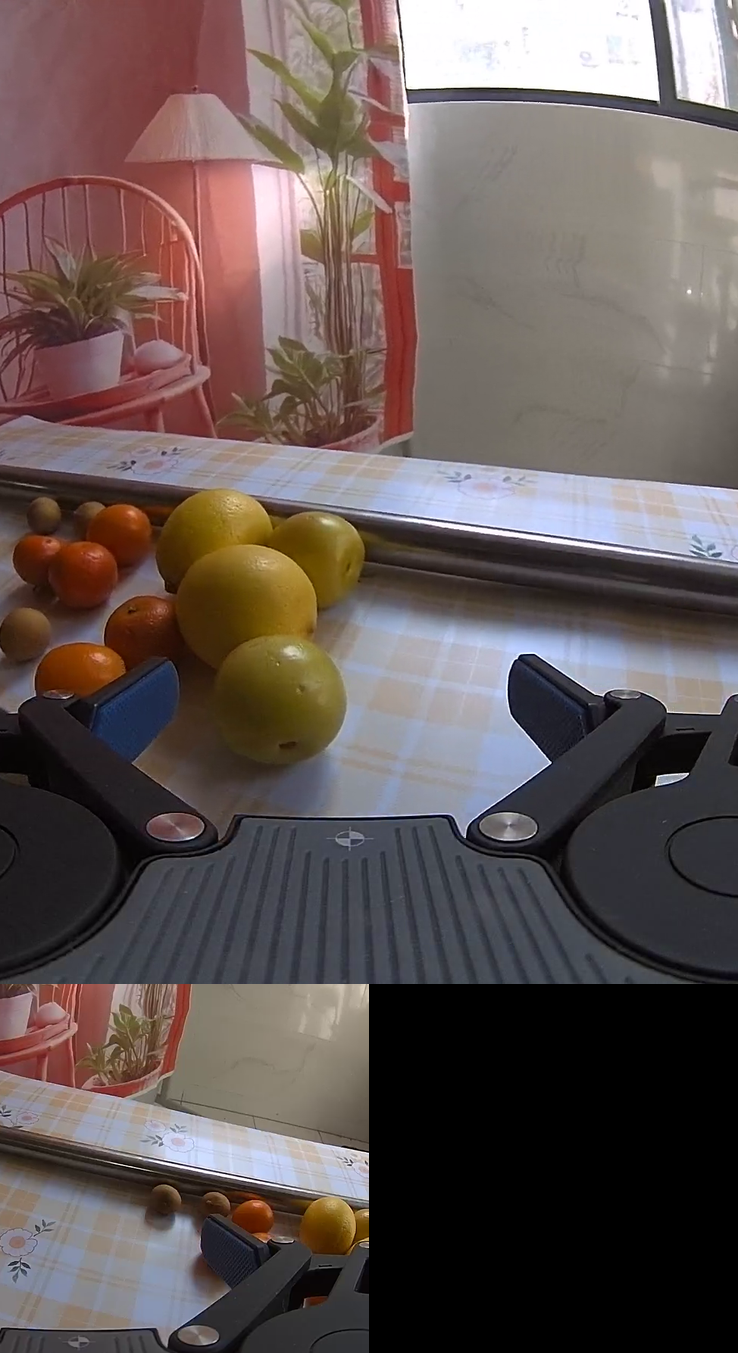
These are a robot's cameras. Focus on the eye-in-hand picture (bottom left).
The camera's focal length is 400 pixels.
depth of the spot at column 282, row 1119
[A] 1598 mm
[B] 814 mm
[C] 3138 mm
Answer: A
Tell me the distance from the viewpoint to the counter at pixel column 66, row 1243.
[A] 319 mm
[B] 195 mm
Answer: A
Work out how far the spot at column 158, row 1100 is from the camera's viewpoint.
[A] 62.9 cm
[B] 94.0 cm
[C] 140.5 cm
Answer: C
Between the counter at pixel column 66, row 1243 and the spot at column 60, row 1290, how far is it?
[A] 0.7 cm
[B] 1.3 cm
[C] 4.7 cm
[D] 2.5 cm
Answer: C
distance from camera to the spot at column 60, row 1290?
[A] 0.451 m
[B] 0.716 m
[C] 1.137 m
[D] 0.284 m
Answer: D
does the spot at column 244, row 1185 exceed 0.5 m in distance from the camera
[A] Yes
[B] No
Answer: B
